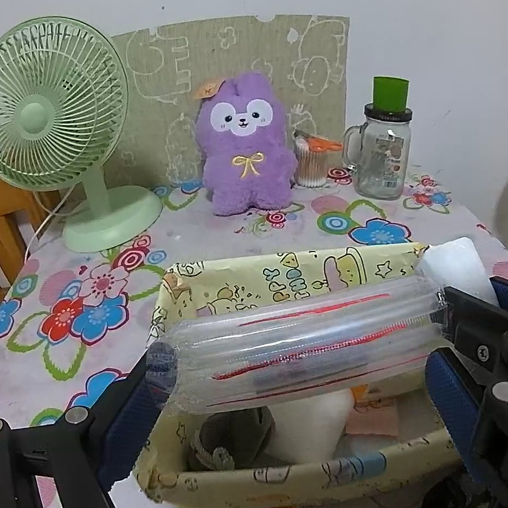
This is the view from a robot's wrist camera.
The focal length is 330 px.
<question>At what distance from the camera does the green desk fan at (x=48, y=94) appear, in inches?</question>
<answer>About 9.6 in.</answer>
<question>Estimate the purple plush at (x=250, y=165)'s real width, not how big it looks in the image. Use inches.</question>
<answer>Looks like 4.9 in.</answer>
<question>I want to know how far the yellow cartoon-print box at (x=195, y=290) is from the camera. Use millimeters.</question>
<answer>About 237 mm.</answer>
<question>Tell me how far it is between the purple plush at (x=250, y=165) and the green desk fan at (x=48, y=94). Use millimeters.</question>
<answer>About 284 mm.</answer>
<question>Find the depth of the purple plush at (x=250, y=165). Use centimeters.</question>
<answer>Roughly 44.7 cm.</answer>
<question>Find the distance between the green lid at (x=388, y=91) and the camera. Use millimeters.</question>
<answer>Maybe 419 mm.</answer>
